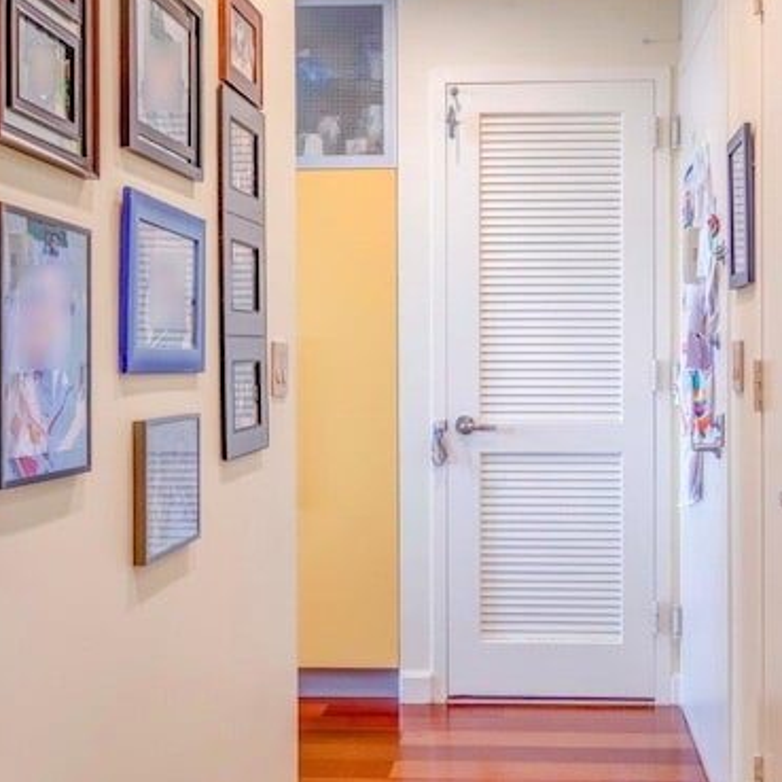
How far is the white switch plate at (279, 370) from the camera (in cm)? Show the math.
Endpoints: (279, 341), (279, 400)
Physical size: about 12.8 cm
Size in pixels = 400 - 341 = 59 px
Focal length: about 1090 px
Distance = focal length * physical size / size in pixels = 1090 * 12.8 / 59 = 236.5 cm
